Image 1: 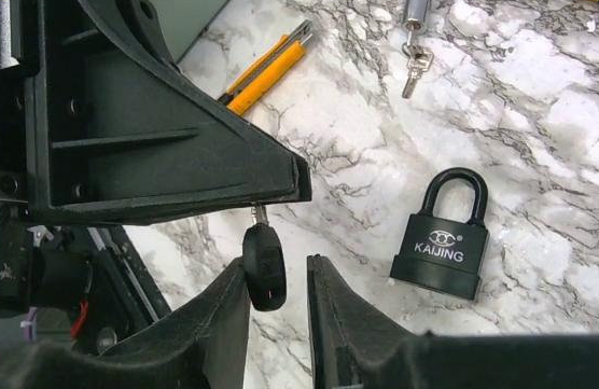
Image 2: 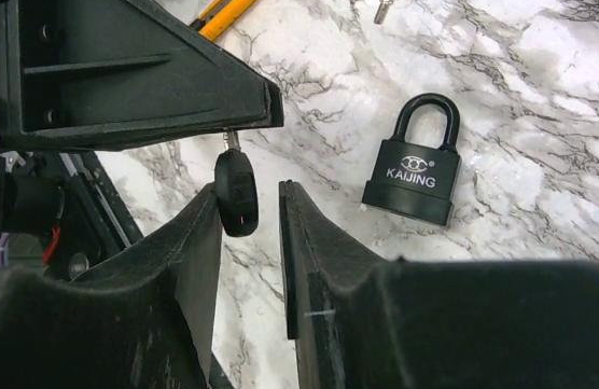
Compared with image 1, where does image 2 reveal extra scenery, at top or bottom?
bottom

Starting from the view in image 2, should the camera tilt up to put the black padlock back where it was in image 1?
yes

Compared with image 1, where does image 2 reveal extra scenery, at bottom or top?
bottom

